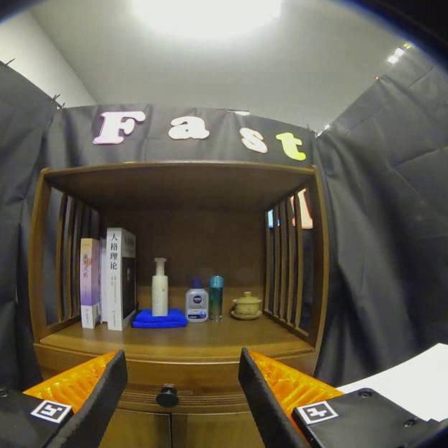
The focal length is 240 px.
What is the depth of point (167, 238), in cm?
72.5
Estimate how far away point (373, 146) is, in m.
0.884
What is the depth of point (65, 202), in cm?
48.3
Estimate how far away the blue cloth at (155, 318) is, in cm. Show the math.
Real span ≈ 12.5 cm
Opposite edges: (134, 319), (185, 317)
Apparent span = √((185 − 134)² + (319 − 317)²) = 51 px
Distance from the camera = focal length × real span / apparent span = 240 × 12.5 / 51 = 58.8 cm
